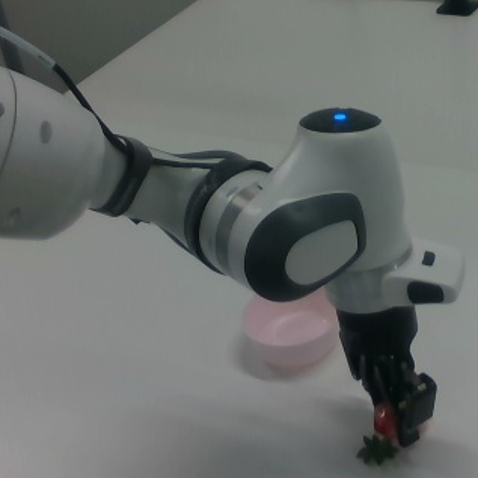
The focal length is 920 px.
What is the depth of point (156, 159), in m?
0.761
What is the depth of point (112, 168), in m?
0.725
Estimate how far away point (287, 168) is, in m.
0.741
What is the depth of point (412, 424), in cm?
86.9
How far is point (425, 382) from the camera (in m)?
0.847
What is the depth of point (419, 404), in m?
0.857
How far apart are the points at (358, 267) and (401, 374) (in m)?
0.126
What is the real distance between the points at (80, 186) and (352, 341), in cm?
34.8
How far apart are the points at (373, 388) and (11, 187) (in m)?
0.486
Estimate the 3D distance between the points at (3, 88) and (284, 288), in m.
0.271
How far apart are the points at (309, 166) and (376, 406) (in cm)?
32.2
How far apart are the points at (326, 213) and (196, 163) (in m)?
0.137
